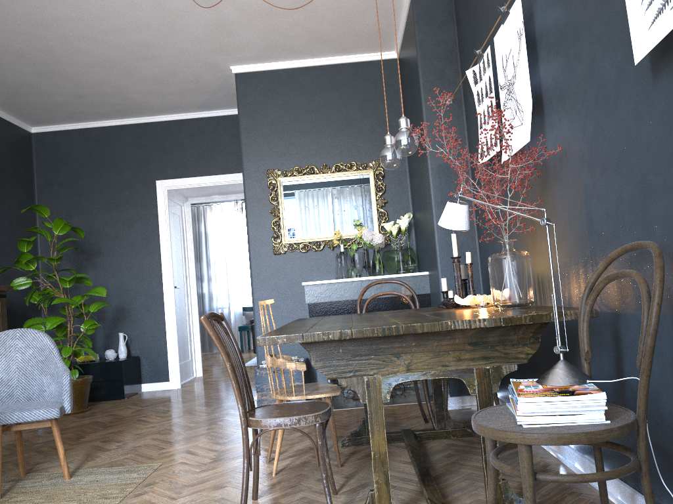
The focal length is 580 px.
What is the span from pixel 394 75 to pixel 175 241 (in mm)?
3247

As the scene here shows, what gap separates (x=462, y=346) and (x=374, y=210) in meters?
3.22

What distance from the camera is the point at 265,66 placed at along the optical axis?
530 centimetres

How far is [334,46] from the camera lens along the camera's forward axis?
16.6ft

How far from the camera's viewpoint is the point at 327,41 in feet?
16.2

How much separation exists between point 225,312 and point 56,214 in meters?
4.83

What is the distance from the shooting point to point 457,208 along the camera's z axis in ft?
6.76

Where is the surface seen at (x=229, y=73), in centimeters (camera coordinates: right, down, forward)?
(-100, -176, 545)

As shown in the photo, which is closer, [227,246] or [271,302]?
[271,302]

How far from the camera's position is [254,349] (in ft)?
26.3

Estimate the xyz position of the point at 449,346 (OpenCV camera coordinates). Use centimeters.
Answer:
(40, 30, 206)

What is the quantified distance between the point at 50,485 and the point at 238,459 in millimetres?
948

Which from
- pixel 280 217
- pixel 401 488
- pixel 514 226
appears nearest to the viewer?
pixel 401 488

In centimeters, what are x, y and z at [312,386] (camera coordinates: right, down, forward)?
(-13, 66, 308)

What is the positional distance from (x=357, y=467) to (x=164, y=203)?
14.4 feet

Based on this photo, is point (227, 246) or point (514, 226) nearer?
point (514, 226)

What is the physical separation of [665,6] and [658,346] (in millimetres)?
978

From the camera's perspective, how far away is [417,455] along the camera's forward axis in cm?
274

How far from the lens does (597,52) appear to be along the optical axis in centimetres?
203

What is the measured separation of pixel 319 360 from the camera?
2.07 m

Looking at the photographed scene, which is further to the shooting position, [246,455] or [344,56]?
[344,56]

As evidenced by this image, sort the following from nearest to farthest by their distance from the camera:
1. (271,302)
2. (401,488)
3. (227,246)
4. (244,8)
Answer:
(401,488) → (271,302) → (244,8) → (227,246)

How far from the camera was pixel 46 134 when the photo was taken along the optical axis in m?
6.49
